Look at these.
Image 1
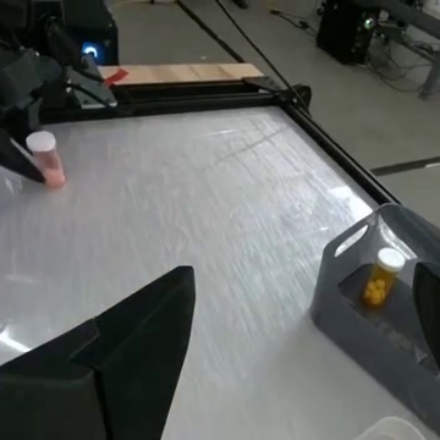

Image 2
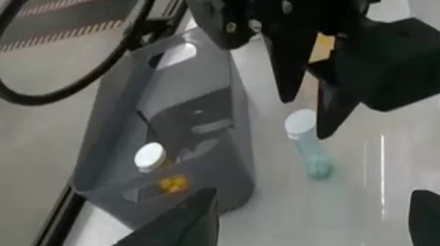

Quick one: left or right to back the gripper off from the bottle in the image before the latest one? right
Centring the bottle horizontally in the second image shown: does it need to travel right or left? left
